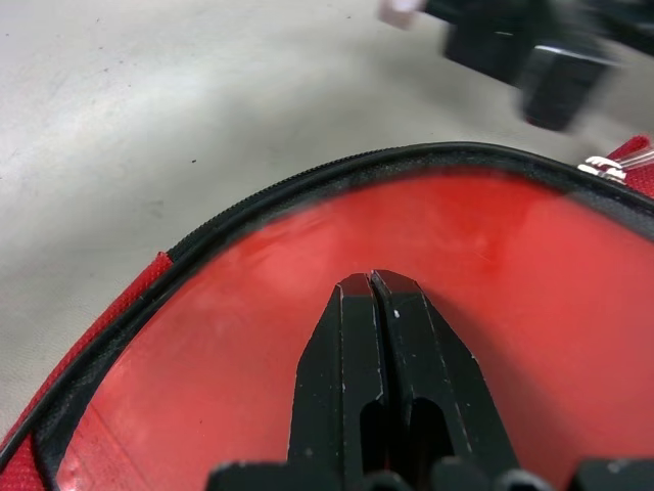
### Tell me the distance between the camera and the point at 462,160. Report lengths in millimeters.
Estimated at 123 millimetres.

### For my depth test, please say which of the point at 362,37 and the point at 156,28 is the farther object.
That would be the point at 156,28.

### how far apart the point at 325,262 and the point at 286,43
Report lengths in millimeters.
Straight line: 132 millimetres.

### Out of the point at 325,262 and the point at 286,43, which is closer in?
Should be the point at 325,262.

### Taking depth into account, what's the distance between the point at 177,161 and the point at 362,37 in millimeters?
Roughly 103 millimetres.

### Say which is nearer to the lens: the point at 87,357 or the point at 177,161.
Looks like the point at 87,357.

